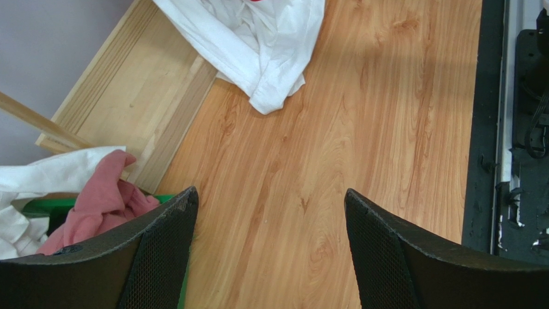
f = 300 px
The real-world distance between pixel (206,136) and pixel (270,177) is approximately 13.9 cm.
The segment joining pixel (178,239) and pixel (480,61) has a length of 53.4 cm.
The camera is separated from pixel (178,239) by 11.8 cm.
